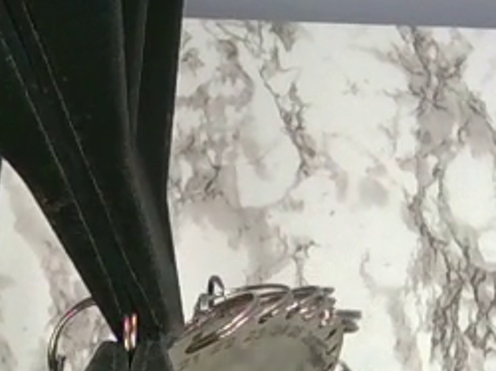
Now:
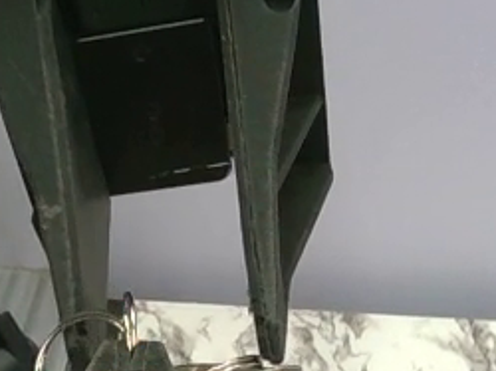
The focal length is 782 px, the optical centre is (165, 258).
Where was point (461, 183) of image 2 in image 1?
out of view
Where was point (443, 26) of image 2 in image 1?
out of view
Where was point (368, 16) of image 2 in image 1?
out of view
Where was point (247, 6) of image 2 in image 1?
moved
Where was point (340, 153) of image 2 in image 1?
out of view
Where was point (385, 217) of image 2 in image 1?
out of view
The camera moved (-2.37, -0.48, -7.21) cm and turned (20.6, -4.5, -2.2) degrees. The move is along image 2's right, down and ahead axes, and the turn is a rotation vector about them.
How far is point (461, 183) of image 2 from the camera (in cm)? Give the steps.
Match in image 1: out of view, so can't triangulate
Depth by eye ≈ 73.9 cm
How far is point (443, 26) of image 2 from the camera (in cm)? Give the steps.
Match in image 1: out of view, so can't triangulate
Depth by eye ≈ 66.1 cm
